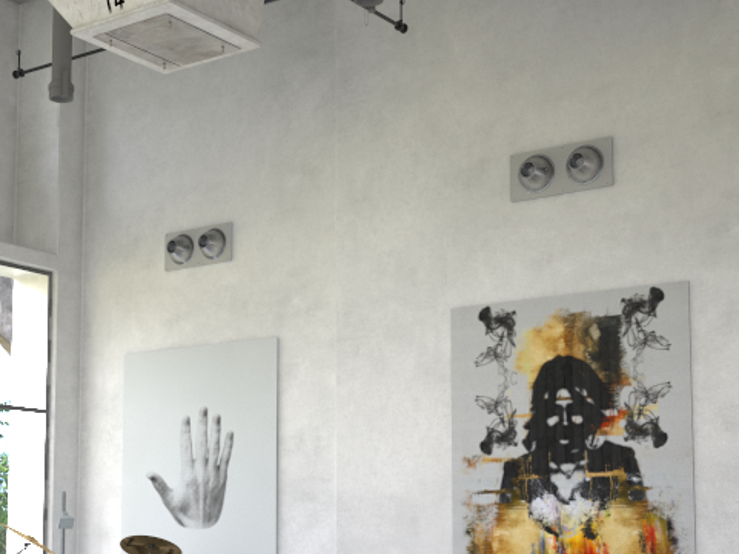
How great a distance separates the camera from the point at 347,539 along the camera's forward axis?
13644 mm

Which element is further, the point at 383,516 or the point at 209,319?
the point at 209,319

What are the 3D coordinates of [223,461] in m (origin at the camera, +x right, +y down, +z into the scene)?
(-1.66, 2.10, 15.22)

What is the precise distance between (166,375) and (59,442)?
1.69 m

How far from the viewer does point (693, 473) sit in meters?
11.9

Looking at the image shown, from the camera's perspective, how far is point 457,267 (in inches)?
531

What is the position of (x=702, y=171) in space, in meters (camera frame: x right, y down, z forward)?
(2.89, -0.90, 12.32)

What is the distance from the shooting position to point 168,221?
53.5 ft

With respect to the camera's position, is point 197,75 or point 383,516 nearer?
point 383,516

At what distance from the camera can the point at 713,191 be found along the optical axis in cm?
1223

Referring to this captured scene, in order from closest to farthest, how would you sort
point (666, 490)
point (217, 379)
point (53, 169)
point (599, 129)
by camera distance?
point (666, 490) → point (599, 129) → point (217, 379) → point (53, 169)

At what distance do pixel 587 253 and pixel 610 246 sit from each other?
0.23 m

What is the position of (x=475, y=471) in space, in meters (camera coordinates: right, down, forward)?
(1.01, 1.87, 12.97)

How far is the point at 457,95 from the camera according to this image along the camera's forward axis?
13844 millimetres

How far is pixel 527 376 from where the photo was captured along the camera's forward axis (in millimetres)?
12858

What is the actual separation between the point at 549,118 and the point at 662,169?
1.28m

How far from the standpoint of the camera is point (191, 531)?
15.3 m

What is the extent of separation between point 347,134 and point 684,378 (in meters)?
4.53

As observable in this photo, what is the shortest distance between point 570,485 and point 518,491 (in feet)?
1.72

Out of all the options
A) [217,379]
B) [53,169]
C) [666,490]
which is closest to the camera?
[666,490]

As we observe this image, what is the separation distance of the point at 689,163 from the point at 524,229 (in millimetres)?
1630

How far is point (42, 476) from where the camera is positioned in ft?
120
